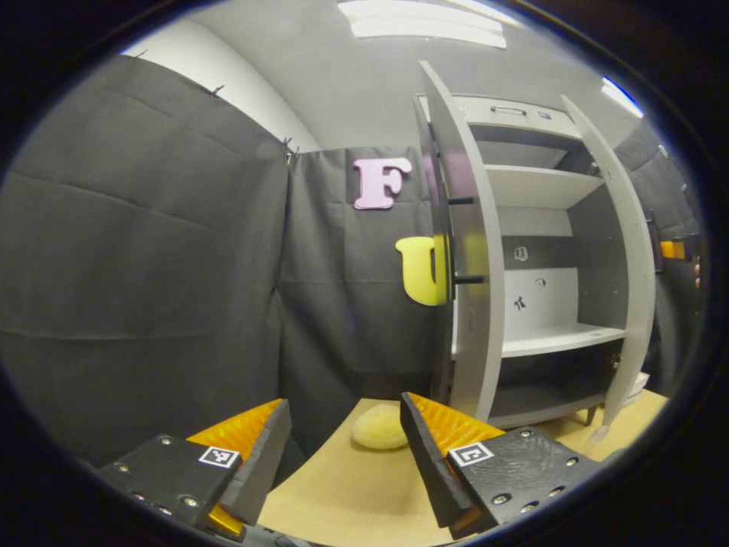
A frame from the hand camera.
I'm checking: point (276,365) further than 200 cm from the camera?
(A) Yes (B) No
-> (B)
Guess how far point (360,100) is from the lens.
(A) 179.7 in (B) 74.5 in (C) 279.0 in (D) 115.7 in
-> (B)
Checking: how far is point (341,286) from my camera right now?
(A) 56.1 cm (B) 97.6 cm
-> (B)
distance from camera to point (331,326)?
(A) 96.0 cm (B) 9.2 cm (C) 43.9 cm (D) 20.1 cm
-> (A)
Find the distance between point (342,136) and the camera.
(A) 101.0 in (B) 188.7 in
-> (A)
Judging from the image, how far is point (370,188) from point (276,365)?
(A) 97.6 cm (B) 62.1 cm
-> (A)
